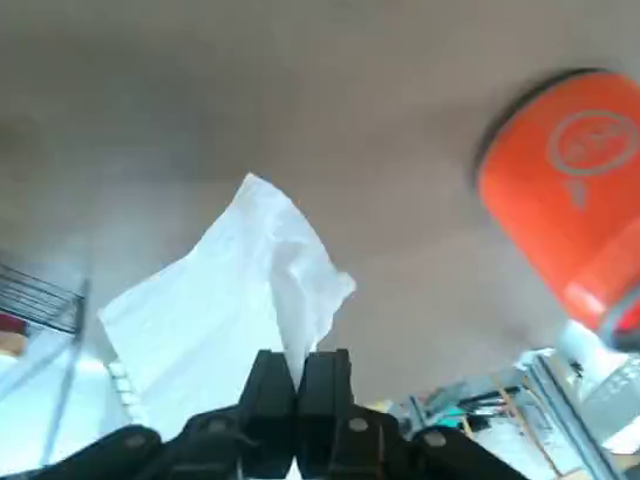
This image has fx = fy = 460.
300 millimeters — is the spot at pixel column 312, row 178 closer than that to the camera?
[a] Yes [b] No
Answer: b
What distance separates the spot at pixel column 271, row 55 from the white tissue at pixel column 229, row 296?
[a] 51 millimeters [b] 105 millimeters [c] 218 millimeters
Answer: c
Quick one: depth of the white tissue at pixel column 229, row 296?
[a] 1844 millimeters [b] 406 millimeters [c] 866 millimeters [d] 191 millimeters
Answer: d
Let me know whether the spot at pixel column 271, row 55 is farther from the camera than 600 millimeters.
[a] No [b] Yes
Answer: a
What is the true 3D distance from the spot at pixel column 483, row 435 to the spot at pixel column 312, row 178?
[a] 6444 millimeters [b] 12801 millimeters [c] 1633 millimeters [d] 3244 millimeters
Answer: d
